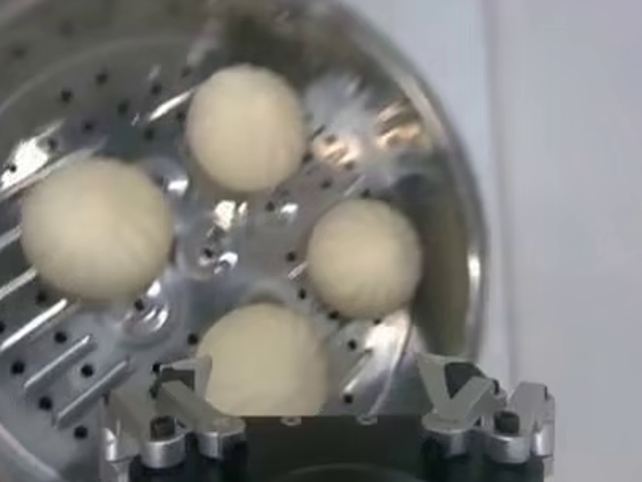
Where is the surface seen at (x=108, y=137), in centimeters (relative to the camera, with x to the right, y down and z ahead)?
(-12.8, -6.2, 30.7)

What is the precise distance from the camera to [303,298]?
0.320 meters

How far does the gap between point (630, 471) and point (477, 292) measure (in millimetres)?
265

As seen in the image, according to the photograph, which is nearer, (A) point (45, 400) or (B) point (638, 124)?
(A) point (45, 400)

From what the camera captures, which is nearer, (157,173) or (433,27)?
(157,173)

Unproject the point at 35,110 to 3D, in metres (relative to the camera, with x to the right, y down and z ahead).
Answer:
(-0.164, -0.075, 0.291)

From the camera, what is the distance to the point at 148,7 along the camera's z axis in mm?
295

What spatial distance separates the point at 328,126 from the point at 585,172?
1.062 ft

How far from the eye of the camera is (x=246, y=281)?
31.1 cm

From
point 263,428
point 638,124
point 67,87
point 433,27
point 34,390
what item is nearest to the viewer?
point 263,428

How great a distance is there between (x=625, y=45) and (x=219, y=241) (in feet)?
1.481

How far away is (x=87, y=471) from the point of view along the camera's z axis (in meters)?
0.254

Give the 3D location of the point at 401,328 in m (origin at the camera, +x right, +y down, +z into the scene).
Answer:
(0.050, 0.055, 0.332)

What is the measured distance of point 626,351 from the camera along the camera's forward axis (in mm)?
469

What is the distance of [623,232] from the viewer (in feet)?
1.620

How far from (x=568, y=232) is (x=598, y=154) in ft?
0.267

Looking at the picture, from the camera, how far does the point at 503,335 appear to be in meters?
0.564

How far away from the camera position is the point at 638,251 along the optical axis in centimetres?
47.8

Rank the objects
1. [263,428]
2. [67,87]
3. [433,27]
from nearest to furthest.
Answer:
[263,428] → [67,87] → [433,27]

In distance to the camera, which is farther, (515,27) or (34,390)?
(515,27)

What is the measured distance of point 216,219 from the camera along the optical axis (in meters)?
0.316

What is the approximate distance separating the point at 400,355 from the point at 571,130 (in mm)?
371

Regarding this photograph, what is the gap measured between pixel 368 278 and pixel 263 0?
172 mm
